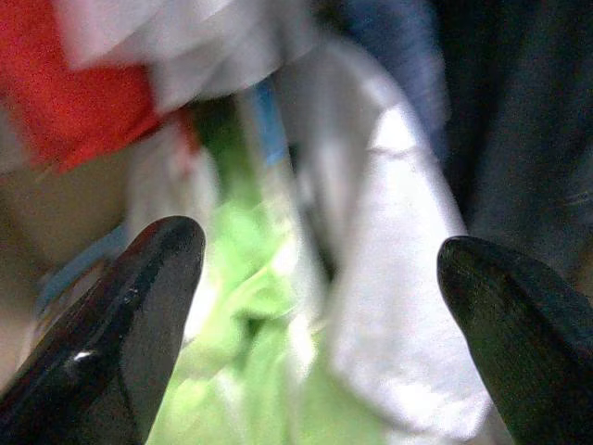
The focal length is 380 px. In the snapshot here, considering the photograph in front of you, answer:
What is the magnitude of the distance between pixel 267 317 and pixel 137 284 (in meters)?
0.196

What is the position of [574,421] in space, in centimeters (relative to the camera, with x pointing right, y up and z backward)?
(4.3, -3.1, -5.9)

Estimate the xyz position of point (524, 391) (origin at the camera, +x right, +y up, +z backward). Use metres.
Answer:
(0.041, -0.031, -0.068)

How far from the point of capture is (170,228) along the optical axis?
89 mm

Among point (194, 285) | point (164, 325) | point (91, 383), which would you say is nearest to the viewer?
point (91, 383)

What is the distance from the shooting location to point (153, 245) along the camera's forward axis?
0.080 metres

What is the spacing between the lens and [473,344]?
88 millimetres

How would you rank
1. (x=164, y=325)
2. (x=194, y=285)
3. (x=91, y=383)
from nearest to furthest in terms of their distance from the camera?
(x=91, y=383), (x=164, y=325), (x=194, y=285)

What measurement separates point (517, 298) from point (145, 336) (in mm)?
68

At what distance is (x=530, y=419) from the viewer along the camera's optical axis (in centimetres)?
6.8

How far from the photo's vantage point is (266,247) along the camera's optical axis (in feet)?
0.840

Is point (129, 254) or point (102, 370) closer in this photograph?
point (102, 370)

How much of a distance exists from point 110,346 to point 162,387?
2.6 centimetres

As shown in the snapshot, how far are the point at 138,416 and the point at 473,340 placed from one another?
7.2 centimetres

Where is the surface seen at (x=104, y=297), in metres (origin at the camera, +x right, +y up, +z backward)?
(-0.033, -0.013, -0.065)

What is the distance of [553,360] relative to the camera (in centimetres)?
6.0

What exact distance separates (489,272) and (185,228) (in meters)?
0.069

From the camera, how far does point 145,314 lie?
2.60 inches

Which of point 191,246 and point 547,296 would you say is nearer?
point 547,296

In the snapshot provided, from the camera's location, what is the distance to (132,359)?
63 millimetres

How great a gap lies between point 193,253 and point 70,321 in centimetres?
3.6

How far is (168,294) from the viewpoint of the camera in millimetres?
78

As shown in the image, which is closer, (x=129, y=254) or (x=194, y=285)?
(x=129, y=254)
